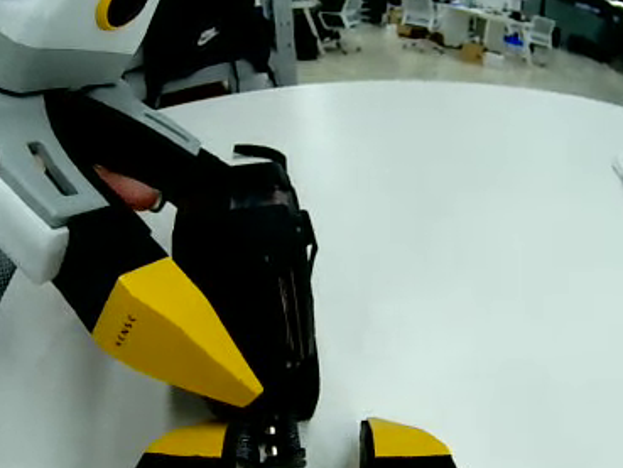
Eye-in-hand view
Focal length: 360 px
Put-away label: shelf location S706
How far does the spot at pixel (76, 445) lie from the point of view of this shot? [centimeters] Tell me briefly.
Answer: 11.7 centimetres or so.
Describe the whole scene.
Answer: A black bag-like object stands on a large white table with a rounded edge, next to a second gripper in grey, white, black and yellow that reaches in from the left. Two yellow-tipped fingers show at the bottom edge. Behind the table is an office area with white chairs, desks and some boxes on the floor.
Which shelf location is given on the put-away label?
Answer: The shelf location is S706.
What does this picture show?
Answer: It shows yellow-tipped grippers around a black bag-like object on a white table, with an office in the background.
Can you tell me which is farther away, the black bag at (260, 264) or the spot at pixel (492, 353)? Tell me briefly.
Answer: The spot at pixel (492, 353) is the more distant one.
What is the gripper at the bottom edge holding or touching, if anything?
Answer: One of its yellow-tipped fingers appears to be touching the bottom of a black bag-like object.
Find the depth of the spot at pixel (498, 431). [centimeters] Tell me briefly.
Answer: About 12.4 centimetres from the camera.
